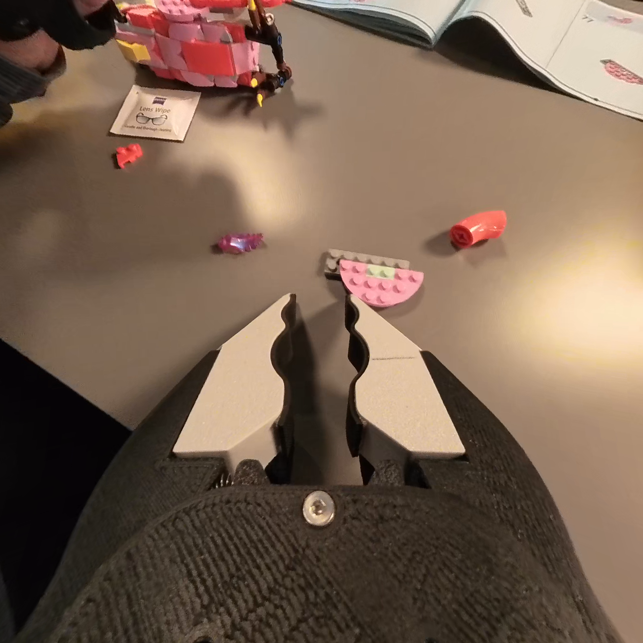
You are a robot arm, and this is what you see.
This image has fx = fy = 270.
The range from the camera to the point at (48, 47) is 16.1 centimeters.
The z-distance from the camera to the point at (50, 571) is 17.8 centimeters.
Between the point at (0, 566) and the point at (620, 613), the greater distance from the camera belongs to the point at (0, 566).
